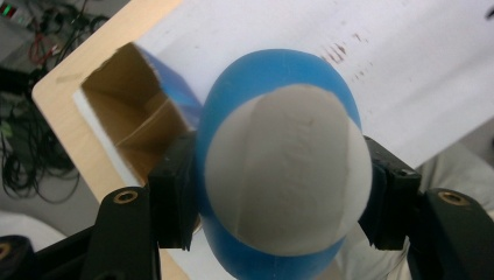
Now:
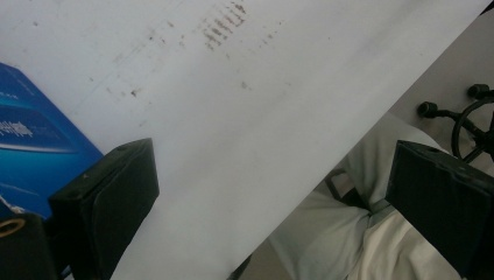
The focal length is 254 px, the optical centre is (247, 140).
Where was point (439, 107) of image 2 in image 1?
out of view
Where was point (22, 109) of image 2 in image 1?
[194, 106]
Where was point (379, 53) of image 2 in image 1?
[452, 96]
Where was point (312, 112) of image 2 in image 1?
[385, 136]
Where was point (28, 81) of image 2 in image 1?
[188, 84]
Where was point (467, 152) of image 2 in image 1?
out of view
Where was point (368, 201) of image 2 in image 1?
hidden
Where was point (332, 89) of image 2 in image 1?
[405, 120]
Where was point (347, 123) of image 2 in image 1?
[413, 148]
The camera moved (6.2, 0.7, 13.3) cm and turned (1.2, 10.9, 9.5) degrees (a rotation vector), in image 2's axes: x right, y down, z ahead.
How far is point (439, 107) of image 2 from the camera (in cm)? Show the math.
Match in image 1: out of view, so can't triangulate
Depth by eye: about 105.3 cm
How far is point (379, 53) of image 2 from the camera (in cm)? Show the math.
Match in image 1: (452, 96)
Lens distortion: small
With the camera's turn undone = (452, 96) rotated by (-1.2, -10.9, -9.5) degrees = (374, 81)
Shift in y = 81 - 53 = 28 px
Pixels from centre = 81 - 140 = -59 px
Depth = (focal length * move down - pixels from centre * move ahead) / shift = (254 * 0.7 - (-59) * 13.3) / 28 = (177.8 - (-784.7)) / 28 = 962.5 / 28 = 34.4 cm
